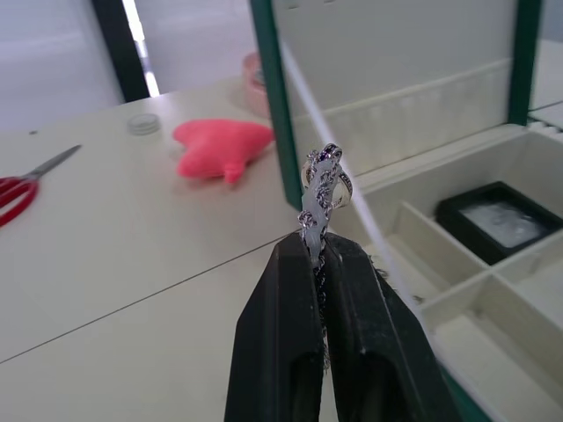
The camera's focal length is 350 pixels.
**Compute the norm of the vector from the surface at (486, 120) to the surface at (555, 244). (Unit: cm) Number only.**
12.0

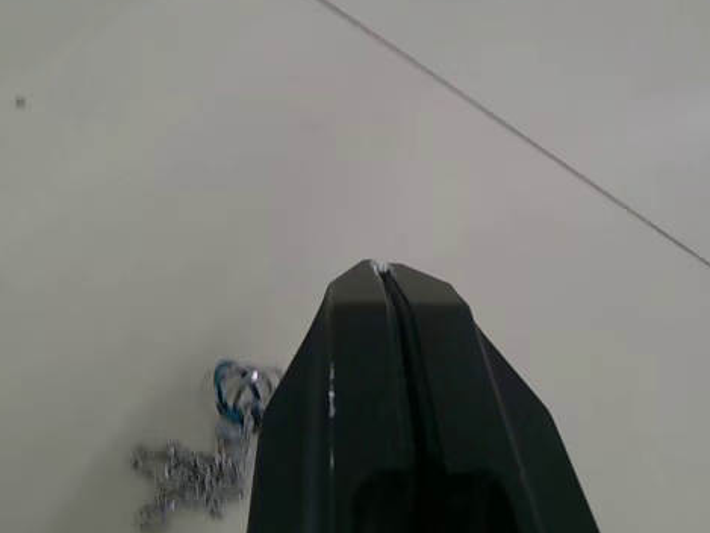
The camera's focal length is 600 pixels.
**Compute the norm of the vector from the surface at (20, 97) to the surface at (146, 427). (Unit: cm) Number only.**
12.5

